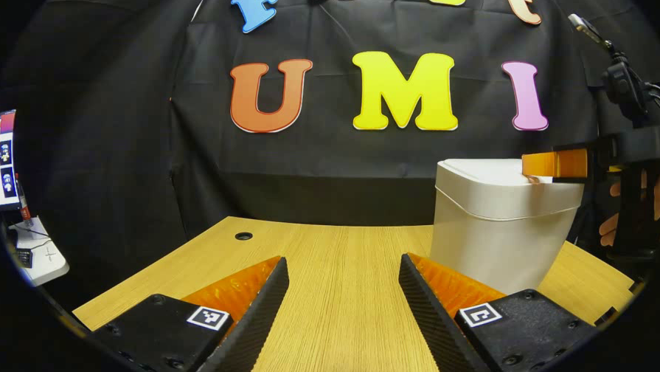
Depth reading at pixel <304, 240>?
About 0.616 metres
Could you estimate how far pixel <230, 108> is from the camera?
About 0.729 metres
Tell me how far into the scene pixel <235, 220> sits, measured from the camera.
About 0.722 metres
